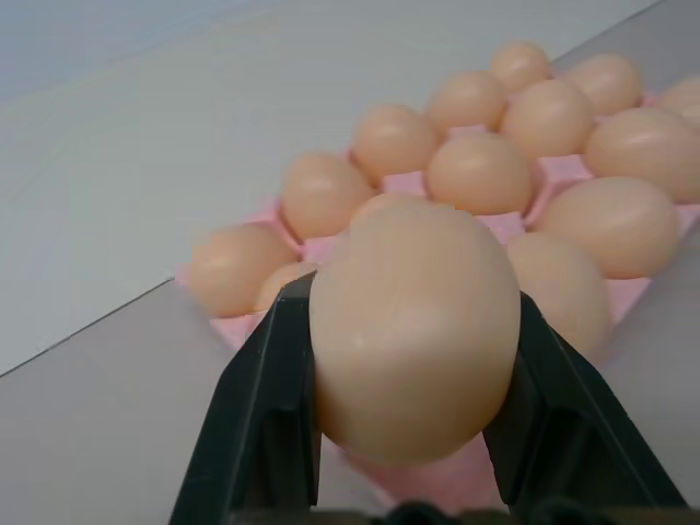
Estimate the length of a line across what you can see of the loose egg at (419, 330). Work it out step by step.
Actual size ≈ 3.3 cm
Endpoints: (312, 339), (519, 322)
Size in the image = √((519 − 312)² + (339 − 322)²) = 208 px
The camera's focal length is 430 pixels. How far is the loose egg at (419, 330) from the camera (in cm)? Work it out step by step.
Distance from the camera = focal length × actual size / size in the image = 430 × 3.3 / 208 = 6.8 cm
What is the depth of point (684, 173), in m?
0.158
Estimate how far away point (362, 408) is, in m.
0.065
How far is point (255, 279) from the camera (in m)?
0.154
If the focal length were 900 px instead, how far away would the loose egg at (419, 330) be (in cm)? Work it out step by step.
Distance from the camera = focal length × actual size / size in the image = 900 × 3.3 / 208 = 14.3 cm
